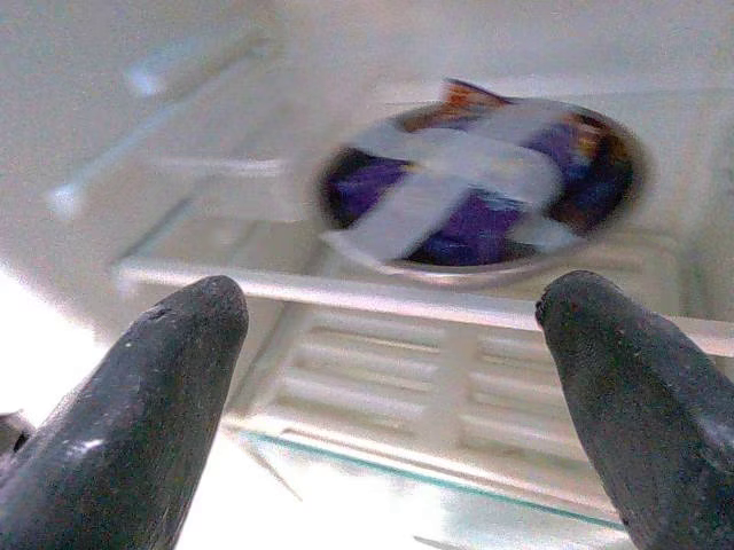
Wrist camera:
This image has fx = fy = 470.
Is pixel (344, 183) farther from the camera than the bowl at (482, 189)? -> yes
